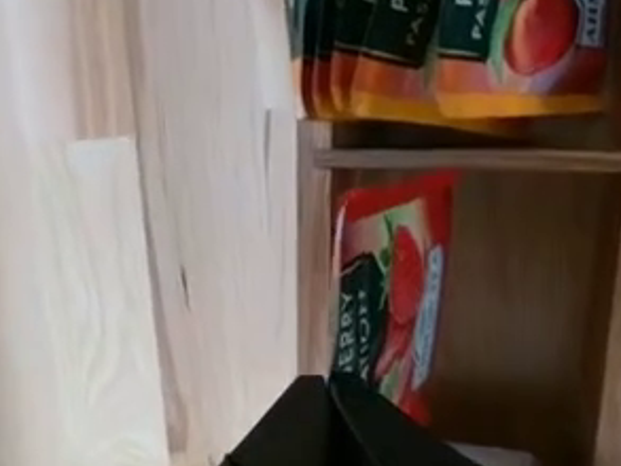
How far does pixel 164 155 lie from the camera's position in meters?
0.226

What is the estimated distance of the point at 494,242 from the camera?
183 millimetres

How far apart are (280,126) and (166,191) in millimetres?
45

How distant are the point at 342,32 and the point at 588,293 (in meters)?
0.094

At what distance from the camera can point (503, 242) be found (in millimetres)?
183

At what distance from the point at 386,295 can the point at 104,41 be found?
135 millimetres

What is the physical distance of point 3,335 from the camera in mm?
254

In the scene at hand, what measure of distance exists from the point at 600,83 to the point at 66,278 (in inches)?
7.10

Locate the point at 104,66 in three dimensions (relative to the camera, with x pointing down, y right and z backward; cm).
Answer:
(-5.4, -6.8, -22.6)

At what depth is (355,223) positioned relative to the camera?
0.138 meters

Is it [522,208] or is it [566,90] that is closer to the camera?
[566,90]

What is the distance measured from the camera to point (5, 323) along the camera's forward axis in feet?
0.829

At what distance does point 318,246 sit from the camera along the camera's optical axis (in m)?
0.139

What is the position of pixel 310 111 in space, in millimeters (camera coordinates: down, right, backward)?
(-23, 0, -131)

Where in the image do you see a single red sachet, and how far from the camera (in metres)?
(391,314), 0.153 metres

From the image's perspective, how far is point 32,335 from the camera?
0.251 meters

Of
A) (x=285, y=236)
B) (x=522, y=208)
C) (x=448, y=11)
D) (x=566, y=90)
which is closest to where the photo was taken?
(x=448, y=11)

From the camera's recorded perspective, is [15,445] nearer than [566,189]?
No
